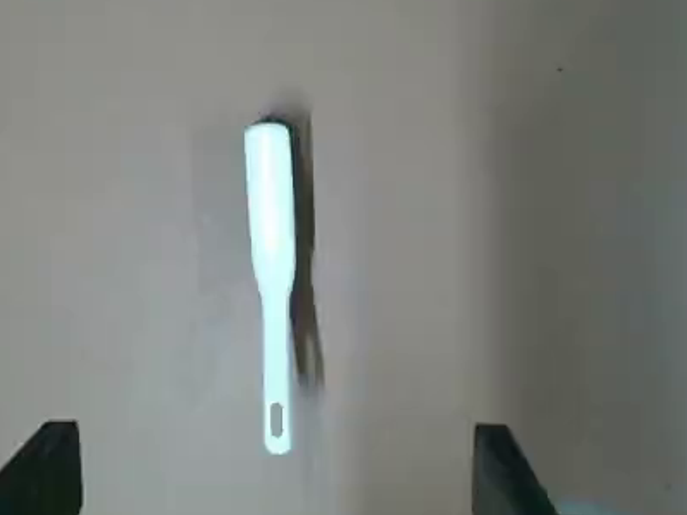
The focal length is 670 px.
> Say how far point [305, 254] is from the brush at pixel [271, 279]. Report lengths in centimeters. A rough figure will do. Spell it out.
Six centimetres
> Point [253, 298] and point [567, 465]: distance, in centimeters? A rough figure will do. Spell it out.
Thirty-three centimetres
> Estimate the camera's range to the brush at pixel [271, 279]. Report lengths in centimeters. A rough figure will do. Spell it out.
Fifty-seven centimetres
